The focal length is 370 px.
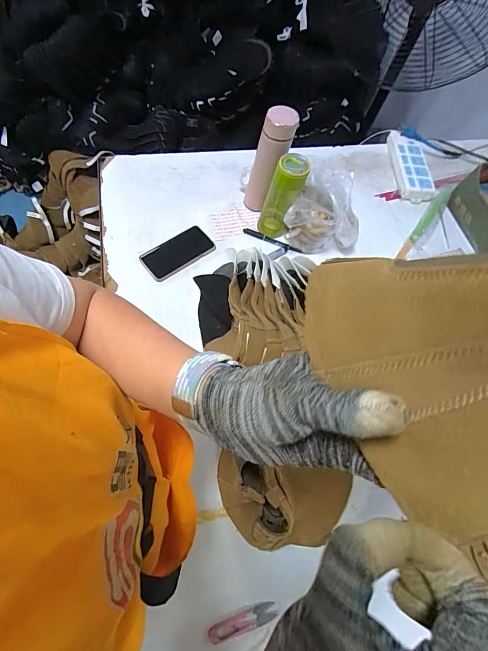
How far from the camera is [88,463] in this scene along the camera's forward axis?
0.827 feet

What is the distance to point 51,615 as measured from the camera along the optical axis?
0.195 meters

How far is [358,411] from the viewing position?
0.202 m

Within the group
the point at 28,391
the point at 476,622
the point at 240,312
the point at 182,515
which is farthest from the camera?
the point at 240,312

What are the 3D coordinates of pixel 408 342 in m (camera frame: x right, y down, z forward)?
(0.075, 0.008, 0.195)

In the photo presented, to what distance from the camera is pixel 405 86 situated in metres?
1.377

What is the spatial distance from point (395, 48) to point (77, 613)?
1.607 m

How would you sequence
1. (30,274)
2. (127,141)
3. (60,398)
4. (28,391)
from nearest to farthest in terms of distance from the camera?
(28,391) < (60,398) < (30,274) < (127,141)

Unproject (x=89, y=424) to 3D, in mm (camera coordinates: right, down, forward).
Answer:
(-120, 74, 259)

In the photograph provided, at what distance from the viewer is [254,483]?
0.518 m

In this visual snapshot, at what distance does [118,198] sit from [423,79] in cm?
113.3

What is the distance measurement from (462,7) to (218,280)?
3.725ft

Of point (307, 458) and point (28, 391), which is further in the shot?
point (307, 458)

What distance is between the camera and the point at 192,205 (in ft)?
2.952

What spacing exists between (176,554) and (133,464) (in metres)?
0.167

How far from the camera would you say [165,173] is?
931 mm

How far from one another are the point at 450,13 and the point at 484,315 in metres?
1.412

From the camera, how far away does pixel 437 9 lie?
1144 millimetres

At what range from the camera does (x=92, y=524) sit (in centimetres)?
24.7

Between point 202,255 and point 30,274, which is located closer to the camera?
point 30,274

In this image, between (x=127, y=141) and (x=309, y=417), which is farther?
(x=127, y=141)

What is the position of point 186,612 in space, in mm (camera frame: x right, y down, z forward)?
(-97, 429, 552)

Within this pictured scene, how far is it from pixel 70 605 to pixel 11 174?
2.082m
